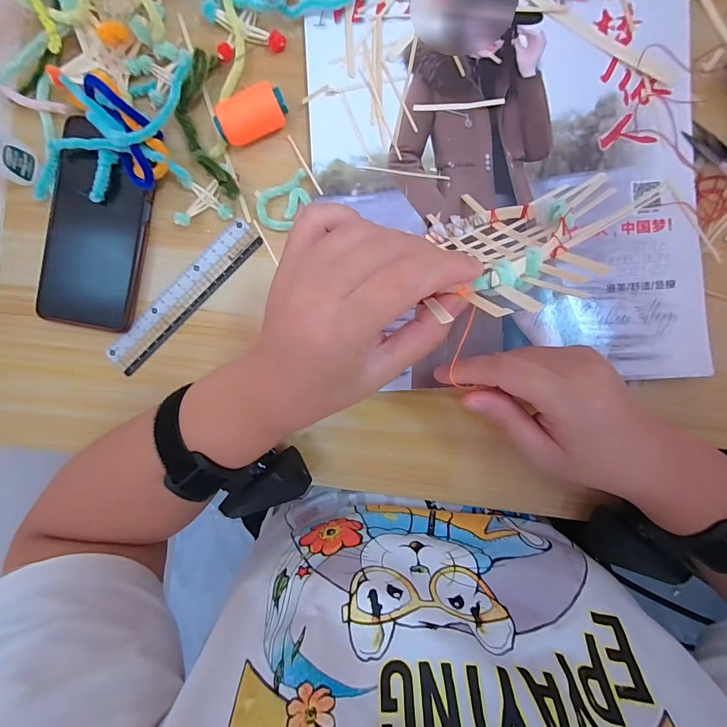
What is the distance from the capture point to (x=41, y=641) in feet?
0.64

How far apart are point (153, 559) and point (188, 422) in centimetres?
13.5

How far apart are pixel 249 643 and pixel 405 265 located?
214 mm

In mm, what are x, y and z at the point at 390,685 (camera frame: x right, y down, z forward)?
(13, 159, 189)

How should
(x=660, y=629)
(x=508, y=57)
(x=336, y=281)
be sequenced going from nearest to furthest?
(x=336, y=281) → (x=660, y=629) → (x=508, y=57)

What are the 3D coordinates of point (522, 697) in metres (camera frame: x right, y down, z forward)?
(0.072, 0.151, 0.173)

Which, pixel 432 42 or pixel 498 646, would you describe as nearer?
pixel 498 646

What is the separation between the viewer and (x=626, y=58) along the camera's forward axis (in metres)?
0.29

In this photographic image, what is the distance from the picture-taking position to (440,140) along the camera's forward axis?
298 mm

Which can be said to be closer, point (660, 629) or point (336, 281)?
point (336, 281)

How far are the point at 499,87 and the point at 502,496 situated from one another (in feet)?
1.05

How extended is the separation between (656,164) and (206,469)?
388 millimetres

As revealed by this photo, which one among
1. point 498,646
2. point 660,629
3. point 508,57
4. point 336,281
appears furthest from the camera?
point 508,57

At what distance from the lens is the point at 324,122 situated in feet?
0.99

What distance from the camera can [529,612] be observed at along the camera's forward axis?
0.704ft

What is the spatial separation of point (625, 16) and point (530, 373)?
0.30 m

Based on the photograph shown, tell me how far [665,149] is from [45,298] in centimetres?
49.9

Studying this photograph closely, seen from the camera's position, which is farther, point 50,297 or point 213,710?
point 50,297

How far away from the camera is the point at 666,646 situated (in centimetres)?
21.3

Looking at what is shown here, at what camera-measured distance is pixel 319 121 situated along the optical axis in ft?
0.99

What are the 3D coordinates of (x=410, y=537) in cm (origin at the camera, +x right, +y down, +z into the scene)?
(3.2, 11.8, 26.0)

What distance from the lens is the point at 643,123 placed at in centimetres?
28.7

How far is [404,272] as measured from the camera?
15.9cm
